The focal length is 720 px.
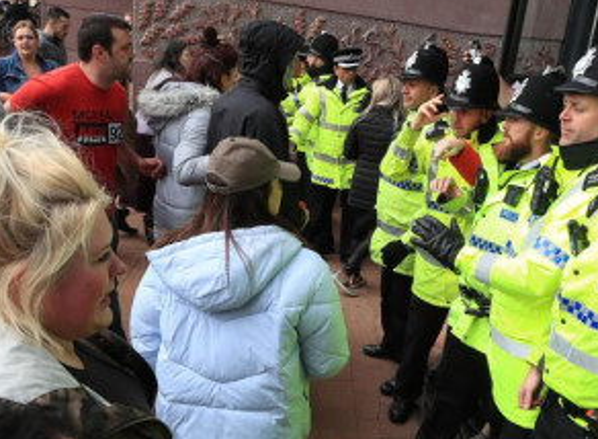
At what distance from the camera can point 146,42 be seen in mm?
8266

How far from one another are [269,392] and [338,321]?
0.31 m

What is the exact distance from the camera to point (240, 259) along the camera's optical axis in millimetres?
2145

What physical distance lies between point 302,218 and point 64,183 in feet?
8.13

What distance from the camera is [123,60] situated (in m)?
4.14

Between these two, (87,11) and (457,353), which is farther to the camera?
(87,11)

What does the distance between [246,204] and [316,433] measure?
2.22 metres

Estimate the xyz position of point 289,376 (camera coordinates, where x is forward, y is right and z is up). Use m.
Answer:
(2.23, -0.03, -0.49)

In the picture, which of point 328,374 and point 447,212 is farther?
point 447,212

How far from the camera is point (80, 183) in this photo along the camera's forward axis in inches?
60.0

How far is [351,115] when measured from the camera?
6.46 meters

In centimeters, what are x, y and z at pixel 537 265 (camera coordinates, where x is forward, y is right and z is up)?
(262, 89, -17)

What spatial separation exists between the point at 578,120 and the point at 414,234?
872 millimetres

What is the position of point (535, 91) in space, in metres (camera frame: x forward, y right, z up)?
(3.30, 1.08, 0.57)

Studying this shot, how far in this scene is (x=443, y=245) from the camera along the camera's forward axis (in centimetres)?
313

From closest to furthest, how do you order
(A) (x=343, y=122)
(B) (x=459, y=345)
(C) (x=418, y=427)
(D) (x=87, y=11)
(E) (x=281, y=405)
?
1. (E) (x=281, y=405)
2. (B) (x=459, y=345)
3. (C) (x=418, y=427)
4. (A) (x=343, y=122)
5. (D) (x=87, y=11)

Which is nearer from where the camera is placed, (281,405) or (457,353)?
(281,405)

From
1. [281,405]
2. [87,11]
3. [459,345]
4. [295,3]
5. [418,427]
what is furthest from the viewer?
[87,11]

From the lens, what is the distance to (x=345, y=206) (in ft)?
23.2

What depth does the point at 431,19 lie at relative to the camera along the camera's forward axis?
346 inches

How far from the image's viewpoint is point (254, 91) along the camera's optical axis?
13.9 ft

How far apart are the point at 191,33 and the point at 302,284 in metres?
6.54

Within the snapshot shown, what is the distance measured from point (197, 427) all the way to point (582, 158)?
176cm
